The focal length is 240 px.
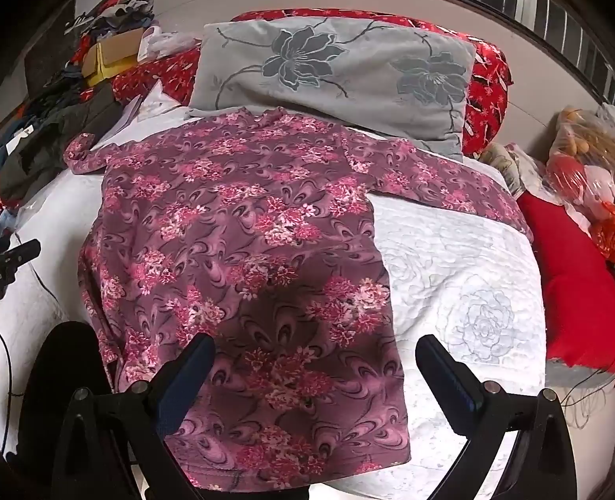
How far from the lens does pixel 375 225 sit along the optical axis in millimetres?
270

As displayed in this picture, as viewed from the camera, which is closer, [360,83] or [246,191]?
[246,191]

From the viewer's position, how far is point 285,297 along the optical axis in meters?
0.20

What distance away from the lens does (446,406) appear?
0.07 meters

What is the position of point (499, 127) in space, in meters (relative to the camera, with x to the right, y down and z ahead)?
(0.466, -0.310, 0.395)

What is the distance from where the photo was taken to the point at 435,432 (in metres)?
0.14

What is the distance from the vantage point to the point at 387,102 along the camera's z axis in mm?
385

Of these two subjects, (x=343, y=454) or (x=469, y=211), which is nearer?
(x=343, y=454)

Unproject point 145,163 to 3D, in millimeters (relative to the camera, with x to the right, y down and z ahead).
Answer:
(-252, -138, 302)

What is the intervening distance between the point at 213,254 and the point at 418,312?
0.656 feet

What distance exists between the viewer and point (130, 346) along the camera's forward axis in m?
0.16

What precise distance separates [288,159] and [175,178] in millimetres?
166

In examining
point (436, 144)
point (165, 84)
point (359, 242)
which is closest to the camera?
point (359, 242)

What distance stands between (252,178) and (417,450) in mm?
354

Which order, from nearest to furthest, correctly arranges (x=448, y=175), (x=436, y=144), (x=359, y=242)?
1. (x=359, y=242)
2. (x=448, y=175)
3. (x=436, y=144)

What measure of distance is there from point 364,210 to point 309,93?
30.6 centimetres

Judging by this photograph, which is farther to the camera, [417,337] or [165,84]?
[165,84]

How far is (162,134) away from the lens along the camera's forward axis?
0.41 metres

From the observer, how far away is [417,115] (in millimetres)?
380

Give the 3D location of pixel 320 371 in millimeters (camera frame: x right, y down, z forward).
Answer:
(10, 96, 177)

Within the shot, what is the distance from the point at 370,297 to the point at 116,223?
0.932 ft

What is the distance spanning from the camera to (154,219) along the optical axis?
257 mm

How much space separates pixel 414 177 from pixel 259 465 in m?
0.39
